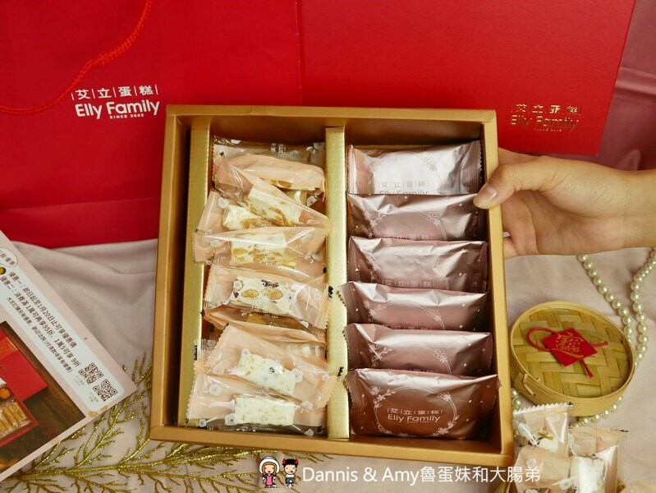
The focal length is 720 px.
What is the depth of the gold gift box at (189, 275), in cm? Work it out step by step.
Edges: (155, 286), (505, 286)
True span ≈ 25.6 cm
Apparent span = 505 − 155 = 350 px
Depth = focal length × true span ÷ apparent span = 720 × 25.6 ÷ 350 = 52.7 cm
